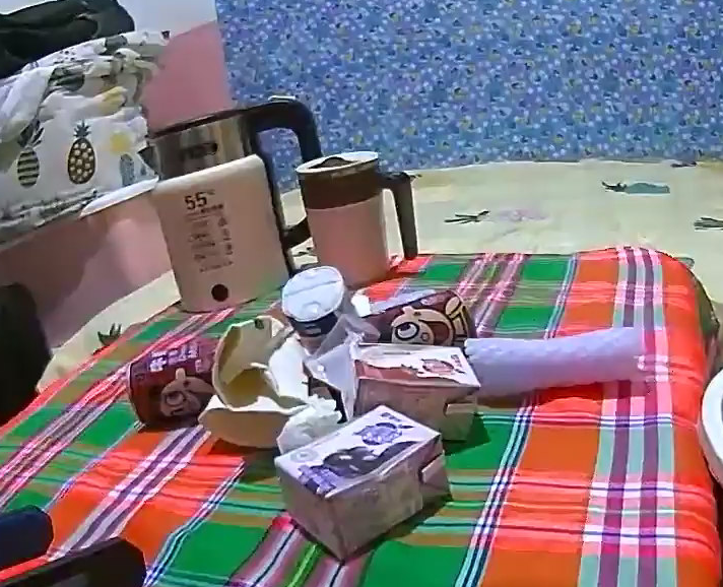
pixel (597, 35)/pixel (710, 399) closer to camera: Pixel (710, 399)
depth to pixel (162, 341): 60.4 centimeters
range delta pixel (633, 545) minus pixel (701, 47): -87.2 centimeters
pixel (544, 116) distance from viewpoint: 124.7 centimeters
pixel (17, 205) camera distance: 116.5 centimeters
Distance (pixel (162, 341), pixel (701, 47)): 114.1 centimeters
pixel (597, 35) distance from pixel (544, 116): 21.1 centimeters
